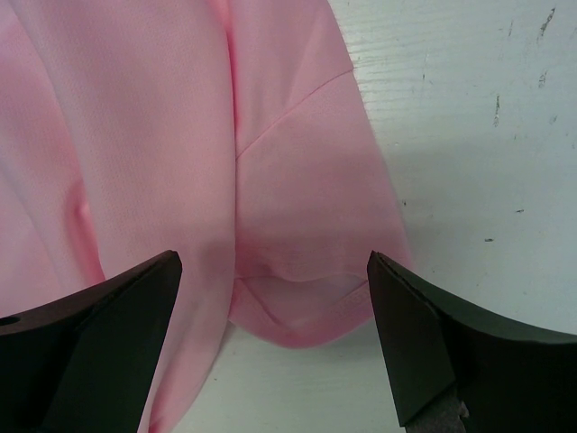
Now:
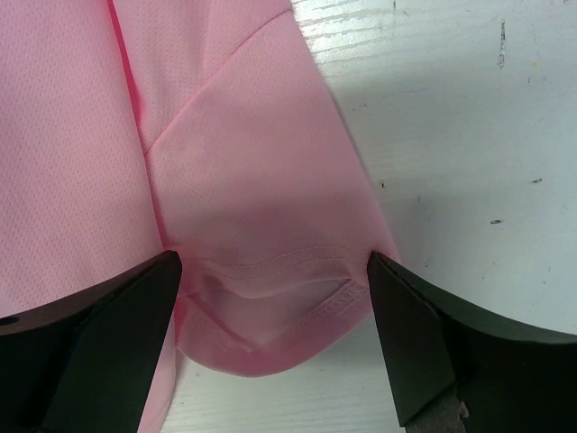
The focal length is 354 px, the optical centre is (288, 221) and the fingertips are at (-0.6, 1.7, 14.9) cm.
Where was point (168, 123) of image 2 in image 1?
[256, 137]
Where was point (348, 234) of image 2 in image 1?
[372, 238]
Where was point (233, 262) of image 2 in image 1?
[282, 252]
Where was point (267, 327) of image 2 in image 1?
[302, 312]
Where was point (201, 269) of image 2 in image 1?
[256, 257]
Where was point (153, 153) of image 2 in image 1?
[242, 159]
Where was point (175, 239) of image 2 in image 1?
[244, 227]
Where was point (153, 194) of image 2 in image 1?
[236, 190]
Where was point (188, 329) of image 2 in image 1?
[241, 305]
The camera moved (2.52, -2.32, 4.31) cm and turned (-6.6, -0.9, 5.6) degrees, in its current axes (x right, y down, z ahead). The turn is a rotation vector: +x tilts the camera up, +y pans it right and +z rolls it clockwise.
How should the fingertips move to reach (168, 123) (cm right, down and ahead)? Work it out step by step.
In image 1: (256, 137)
Lens distortion: small
Without the rotation = (256, 137) rotated by (6.6, 0.9, -5.6) degrees = (250, 96)
Shift in x = 250 − 168 = 82 px
Pixels from centre = 250 − 288 = -38 px
Depth = (focal length × move right − pixels from centre × move ahead) / shift = (354 × 2.52 − (-38) × 4.31) / 82 = (892.08 − (-163.78)) / 82 = 1055.86 / 82 = 12.9 cm
Right of the camera = (x − centre x) × depth / focal length = (168 − 288) × 12.9 / 354 = -4.4 cm
Down from the camera = (y − centre y) × depth / focal length = (123 − 221) × 12.9 / 354 = -3.6 cm
From the fingertips = (right, down, depth) − fingertips = (-4.4, -3.6, 12.9) − (-0.6, 1.7, 14.9) = (-3.8, -5.3, -2.0) cm
Between the fingers? no
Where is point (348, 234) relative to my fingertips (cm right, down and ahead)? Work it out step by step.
In image 1: (372, 238)
Lens distortion: small
Without the rotation = (372, 238) rotated by (6.6, 0.9, -5.6) degrees = (377, 189)
Shift in y = 189 − 234 = -45 px
Pixels from centre = 189 − 221 = -32 px
Depth = (focal length × move down − pixels from centre × move ahead) / shift = (354 × (-2.32) − (-32) × 4.31) / (-45) = (-821.28 − (-137.92)) / (-45) = -683.36 / (-45) = 15.2 cm
Right of the camera = (x − centre x) × depth / focal length = (348 − 288) × 15.2 / 354 = 2.6 cm
Down from the camera = (y − centre y) × depth / focal length = (234 − 221) × 15.2 / 354 = 0.6 cm
From the fingertips = (right, down, depth) − fingertips = (2.6, 0.6, 15.2) − (-0.6, 1.7, 14.9) = (3.2, -1.1, 0.3) cm
Between the fingers? maybe
